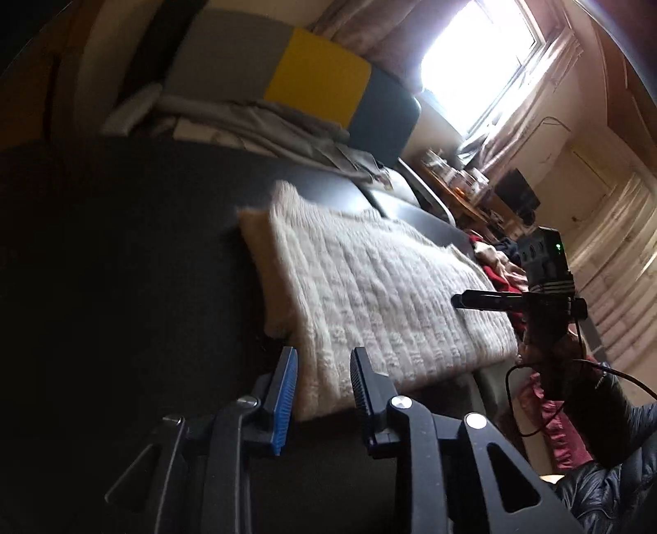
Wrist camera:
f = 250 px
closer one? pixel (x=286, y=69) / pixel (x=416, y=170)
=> Should be pixel (x=286, y=69).
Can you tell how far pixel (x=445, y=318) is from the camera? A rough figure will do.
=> I'd estimate 28 centimeters.
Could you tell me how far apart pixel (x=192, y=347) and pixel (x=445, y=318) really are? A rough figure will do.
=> Straight line: 27 centimeters.
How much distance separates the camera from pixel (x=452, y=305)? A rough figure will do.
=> The camera is 30 centimeters from pixel (x=452, y=305).
